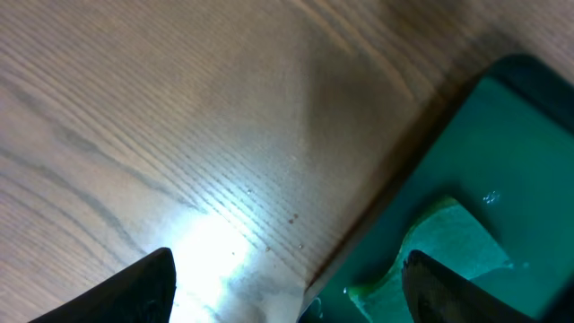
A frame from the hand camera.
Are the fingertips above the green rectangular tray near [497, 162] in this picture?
No
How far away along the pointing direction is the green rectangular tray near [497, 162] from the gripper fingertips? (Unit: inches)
5.8 in
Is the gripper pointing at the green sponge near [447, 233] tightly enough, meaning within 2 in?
No
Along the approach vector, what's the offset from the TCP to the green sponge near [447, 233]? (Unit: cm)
10.5 cm
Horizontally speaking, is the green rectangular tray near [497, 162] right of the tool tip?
Yes
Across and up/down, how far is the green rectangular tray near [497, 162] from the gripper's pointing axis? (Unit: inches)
Right 6.9 in, down 1.4 in
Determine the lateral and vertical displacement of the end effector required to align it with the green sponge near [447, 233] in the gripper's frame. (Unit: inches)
Right 4.8 in, down 2.9 in
